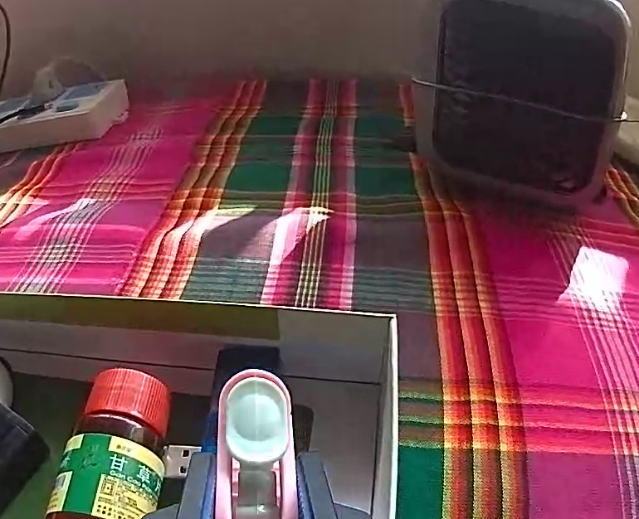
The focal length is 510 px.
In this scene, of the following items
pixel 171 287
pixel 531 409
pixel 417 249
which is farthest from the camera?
pixel 417 249

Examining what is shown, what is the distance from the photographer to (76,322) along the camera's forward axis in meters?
0.176

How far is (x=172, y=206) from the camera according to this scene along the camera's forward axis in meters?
0.285

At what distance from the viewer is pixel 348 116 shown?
0.383 m

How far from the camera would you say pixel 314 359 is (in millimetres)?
175

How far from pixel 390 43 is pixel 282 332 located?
348 millimetres

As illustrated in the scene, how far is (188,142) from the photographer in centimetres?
35.4

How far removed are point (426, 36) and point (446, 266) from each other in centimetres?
12.6

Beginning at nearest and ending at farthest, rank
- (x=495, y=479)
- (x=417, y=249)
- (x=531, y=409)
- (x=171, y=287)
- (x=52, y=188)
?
(x=495, y=479) < (x=531, y=409) < (x=171, y=287) < (x=417, y=249) < (x=52, y=188)

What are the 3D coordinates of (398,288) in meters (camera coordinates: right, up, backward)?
(0.036, -0.013, -0.229)

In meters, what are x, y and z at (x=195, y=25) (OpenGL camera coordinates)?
(-0.107, 0.224, -0.435)

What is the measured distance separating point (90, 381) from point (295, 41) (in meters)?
0.364

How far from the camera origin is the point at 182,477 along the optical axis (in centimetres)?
14.4

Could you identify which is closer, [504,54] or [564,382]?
[564,382]

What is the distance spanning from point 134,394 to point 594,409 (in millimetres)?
171

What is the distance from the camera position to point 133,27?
43.9 centimetres

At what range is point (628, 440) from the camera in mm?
164

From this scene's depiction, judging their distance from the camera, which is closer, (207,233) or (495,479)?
(495,479)

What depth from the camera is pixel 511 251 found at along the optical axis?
0.253 metres

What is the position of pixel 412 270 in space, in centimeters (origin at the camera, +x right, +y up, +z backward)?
(4.4, -0.5, -23.9)

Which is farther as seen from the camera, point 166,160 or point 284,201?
point 166,160

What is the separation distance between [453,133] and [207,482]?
234 millimetres

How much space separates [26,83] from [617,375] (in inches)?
22.84
